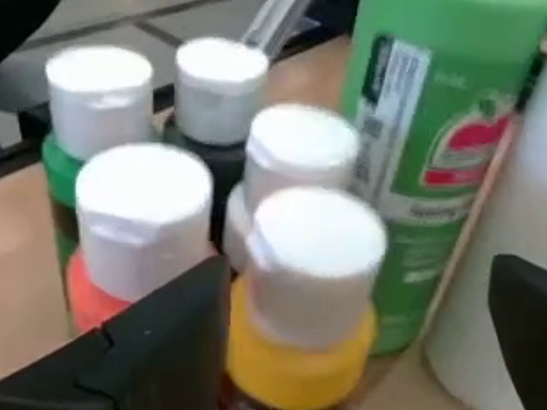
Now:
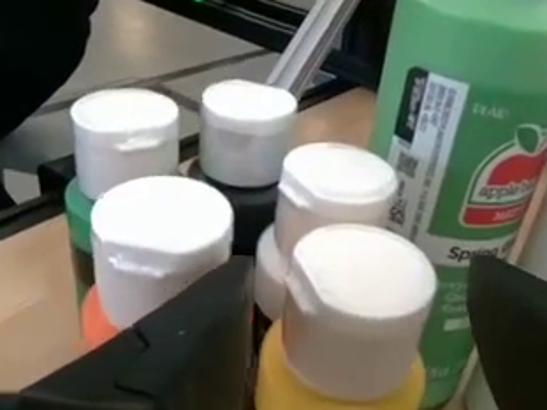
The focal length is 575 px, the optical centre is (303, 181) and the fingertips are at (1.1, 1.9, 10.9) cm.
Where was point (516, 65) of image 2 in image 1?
[477, 36]
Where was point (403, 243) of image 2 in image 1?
[360, 206]
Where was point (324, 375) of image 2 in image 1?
[283, 327]
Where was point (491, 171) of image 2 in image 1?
[451, 136]
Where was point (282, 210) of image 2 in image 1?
[249, 169]
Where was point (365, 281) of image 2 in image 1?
[322, 242]
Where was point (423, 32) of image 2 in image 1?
[389, 0]
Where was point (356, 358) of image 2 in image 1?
[311, 313]
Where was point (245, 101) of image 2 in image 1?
[217, 61]
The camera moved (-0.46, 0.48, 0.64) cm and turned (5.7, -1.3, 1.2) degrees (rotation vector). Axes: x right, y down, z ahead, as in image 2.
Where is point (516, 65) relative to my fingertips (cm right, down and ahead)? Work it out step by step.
Same point in image 1: (477, 36)
Lens distortion: small
Corrected for the turn = (477, 36) rotated by (-5.7, 1.3, -1.2) degrees = (485, 91)
Parallax in x = 485 - 516 = -31 px
Pixels from centre = 485 - 303 = 182 px
Depth = (focal length · move right - pixels from centre · move ahead) / parallax = (575 · (-0.46) - 182 · 0.64) / (-31) = (-264.5 - 116.48) / (-31) = -380.98 / (-31) = 12.3 cm
Right of the camera = (x - centre x) · depth / focal length = (516 - 303) · 12.3 / 575 = 4.6 cm
Down from the camera = (y - centre y) · depth / focal length = (65 - 181) · 12.3 / 575 = -2.5 cm
From the fingertips = (right, down, depth) - fingertips = (4.6, -2.5, 12.3) - (1.1, 1.9, 10.9) = (3.5, -4.4, 1.4) cm
Between the fingers? no
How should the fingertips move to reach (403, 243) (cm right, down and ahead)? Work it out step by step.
Same point in image 1: (360, 206)
Lens distortion: small
Corrected for the turn = (360, 206) rotated by (-5.7, 1.3, -1.2) degrees = (375, 263)
Parallax in x = 375 - 403 = -28 px
Pixels from centre = 375 - 303 = 72 px
Depth = (focal length · move right - pixels from centre · move ahead) / parallax = (575 · (-0.46) - 72 · 0.64) / (-28) = (-264.5 - 46.08) / (-28) = -310.58 / (-28) = 11.1 cm
Right of the camera = (x - centre x) · depth / focal length = (403 - 303) · 11.1 / 575 = 1.9 cm
Down from the camera = (y - centre y) · depth / focal length = (243 - 181) · 11.1 / 575 = 1.2 cm
From the fingertips = (right, down, depth) - fingertips = (1.9, 1.2, 11.1) - (1.1, 1.9, 10.9) = (0.8, -0.7, 0.2) cm
Between the fingers? yes
